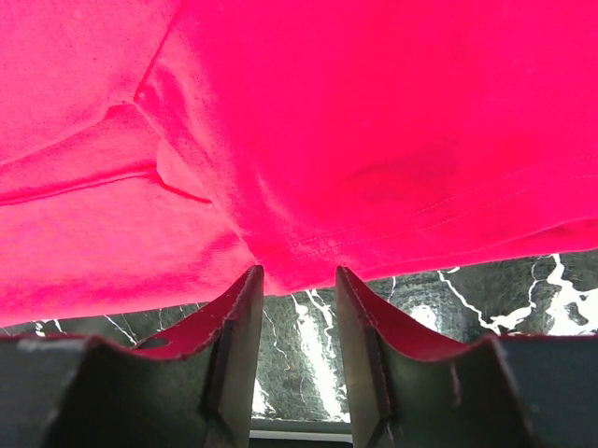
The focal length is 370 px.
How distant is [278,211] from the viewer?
0.573 feet

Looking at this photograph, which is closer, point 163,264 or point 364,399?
point 364,399

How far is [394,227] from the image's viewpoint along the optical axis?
0.537ft

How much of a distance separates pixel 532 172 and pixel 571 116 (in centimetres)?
2.3

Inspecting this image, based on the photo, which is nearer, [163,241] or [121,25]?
[121,25]

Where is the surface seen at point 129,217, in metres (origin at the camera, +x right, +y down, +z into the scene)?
(-0.095, -0.006, 0.200)

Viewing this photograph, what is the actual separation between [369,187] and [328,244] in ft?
0.11

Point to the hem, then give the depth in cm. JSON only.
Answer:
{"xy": [392, 233], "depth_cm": 16.4}

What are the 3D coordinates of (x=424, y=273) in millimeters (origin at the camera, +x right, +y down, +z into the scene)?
(62, 23, 186)

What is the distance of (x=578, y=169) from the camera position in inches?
5.33

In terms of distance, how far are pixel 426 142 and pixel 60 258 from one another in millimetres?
224

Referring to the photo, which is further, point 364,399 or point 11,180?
point 11,180

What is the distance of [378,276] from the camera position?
0.18 m

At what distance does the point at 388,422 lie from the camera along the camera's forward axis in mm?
64

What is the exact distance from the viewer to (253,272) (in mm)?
139

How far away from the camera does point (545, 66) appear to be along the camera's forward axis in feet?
0.41

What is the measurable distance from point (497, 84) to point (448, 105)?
0.69 inches

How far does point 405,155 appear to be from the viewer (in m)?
0.15
